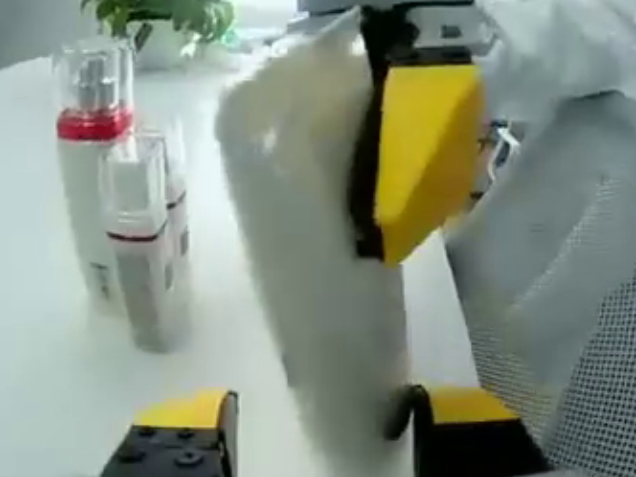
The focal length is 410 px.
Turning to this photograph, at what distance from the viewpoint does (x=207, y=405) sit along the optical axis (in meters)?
0.10

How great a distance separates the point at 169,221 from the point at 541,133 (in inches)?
10.93

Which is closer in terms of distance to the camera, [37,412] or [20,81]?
[37,412]

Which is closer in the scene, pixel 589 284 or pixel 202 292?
pixel 589 284

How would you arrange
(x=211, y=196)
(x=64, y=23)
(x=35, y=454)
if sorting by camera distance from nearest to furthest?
(x=35, y=454) < (x=211, y=196) < (x=64, y=23)

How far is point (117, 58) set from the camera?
170 millimetres

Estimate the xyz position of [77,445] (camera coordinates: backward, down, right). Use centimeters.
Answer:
(-15.6, 10.6, -11.9)

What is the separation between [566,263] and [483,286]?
0.07 m

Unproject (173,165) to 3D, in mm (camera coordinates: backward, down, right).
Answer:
(-196, -36, -75)

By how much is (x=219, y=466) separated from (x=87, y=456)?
13.1 centimetres

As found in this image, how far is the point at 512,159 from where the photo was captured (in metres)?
0.31

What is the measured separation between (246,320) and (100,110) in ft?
0.50

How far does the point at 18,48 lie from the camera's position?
2.06 metres

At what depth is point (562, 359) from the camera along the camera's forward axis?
20.5cm

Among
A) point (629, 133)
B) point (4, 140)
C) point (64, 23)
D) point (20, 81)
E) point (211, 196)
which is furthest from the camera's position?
point (64, 23)

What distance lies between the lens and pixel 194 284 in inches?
10.80

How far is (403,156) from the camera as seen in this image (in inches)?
2.82

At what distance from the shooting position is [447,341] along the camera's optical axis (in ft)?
0.84

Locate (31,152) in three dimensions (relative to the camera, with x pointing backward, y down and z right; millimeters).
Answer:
(-412, -101, -367)

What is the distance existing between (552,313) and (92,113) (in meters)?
0.29

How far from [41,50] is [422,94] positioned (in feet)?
10.05

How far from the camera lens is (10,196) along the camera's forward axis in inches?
12.77

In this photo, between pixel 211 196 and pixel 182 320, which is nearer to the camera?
pixel 182 320
